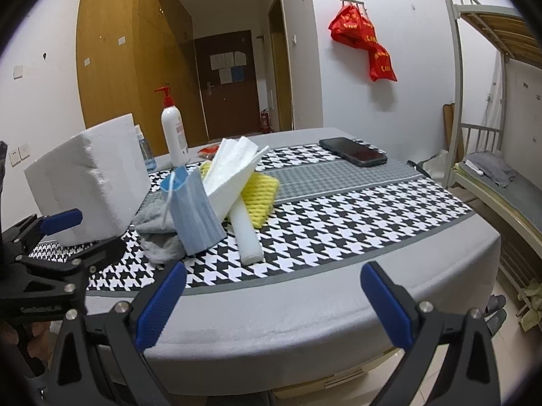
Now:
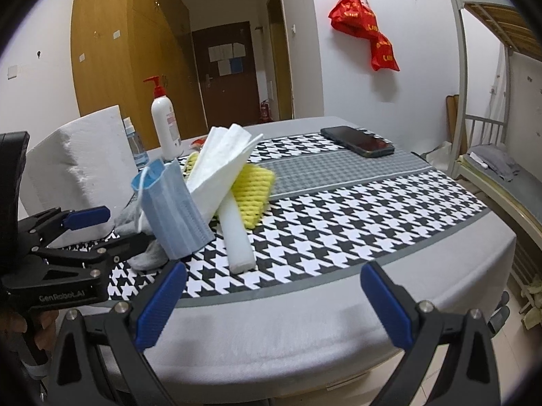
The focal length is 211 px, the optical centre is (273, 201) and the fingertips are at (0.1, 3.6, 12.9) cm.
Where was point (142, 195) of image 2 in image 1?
[172, 196]
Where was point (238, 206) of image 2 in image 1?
[247, 209]
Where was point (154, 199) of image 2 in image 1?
[179, 200]
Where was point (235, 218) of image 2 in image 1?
[245, 218]
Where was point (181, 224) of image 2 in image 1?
[200, 223]
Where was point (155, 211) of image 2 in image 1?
[180, 210]
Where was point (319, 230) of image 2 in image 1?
[317, 229]
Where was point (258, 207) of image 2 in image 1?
[264, 209]
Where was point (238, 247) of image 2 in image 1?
[248, 243]
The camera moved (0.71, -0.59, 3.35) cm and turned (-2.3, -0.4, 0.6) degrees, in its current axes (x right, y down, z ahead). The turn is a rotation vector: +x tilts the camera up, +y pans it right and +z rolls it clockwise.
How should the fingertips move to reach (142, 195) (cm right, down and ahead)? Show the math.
Match in image 1: (172, 196)
Lens distortion: too large to triangulate
Depth ~ 12.4 cm
Right of the camera ~ -8.9 cm
Down from the camera ~ -0.4 cm
From the fingertips = (right, down, depth) - fingertips = (-8.9, -0.4, 12.4) - (0.1, 3.6, 12.9) = (-9.0, -4.0, -0.5) cm
Would the fingertips close on that exact spot? no
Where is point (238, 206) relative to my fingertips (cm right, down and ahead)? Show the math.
Match in image 1: (247, 209)
Lens distortion: small
Without the rotation = (247, 209) rotated by (2.3, 0.4, -0.6) degrees = (249, 201)
Disparity in x = 249 - 238 = 11 px
Pixels from centre = 249 - 273 = -24 px
Depth = (focal length * move right - pixels from centre * move ahead) / disparity = (211 * 0.71 - (-24) * 3.35) / 11 = (149.81 - (-80.4)) / 11 = 230.21 / 11 = 20.9 cm
Right of the camera = (x - centre x) * depth / focal length = (238 - 273) * 20.9 / 211 = -3.5 cm
Down from the camera = (y - centre y) * depth / focal length = (206 - 201) * 20.9 / 211 = 0.5 cm
From the fingertips = (right, down, depth) - fingertips = (-3.5, 0.5, 20.9) - (0.1, 3.6, 12.9) = (-3.6, -3.1, 8.0) cm
Would the fingertips close on that exact spot? no
